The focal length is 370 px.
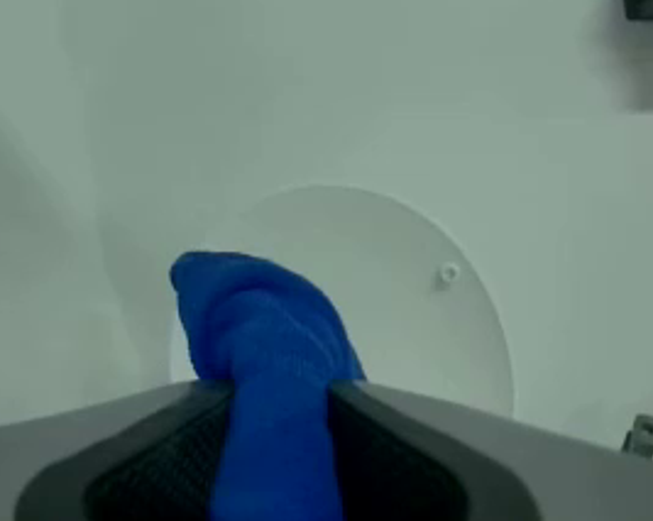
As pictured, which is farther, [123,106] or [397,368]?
[123,106]

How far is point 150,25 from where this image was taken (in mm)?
550

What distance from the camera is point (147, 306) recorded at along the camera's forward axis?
0.789 m

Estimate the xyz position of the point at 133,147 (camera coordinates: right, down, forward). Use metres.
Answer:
(-0.386, -0.219, 0.651)

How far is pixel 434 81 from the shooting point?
517mm

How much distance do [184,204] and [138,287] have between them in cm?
25.0

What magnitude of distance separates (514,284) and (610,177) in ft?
0.762

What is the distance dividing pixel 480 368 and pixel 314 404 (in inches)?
11.29

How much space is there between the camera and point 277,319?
114 millimetres

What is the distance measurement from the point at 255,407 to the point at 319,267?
26.8 cm

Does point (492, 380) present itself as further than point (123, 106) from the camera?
No

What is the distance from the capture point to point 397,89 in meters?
0.531

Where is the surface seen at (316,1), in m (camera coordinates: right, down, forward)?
(-0.006, -0.407, 0.497)

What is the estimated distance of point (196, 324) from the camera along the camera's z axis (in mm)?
119

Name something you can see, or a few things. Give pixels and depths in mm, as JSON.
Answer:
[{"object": "raised lid", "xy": [443, 314], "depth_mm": 346}, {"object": "blue cloth", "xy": [262, 338], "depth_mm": 110}]

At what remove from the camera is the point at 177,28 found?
0.546 metres

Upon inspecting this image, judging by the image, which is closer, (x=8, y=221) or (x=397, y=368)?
(x=397, y=368)

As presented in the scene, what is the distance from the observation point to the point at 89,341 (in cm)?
72.3
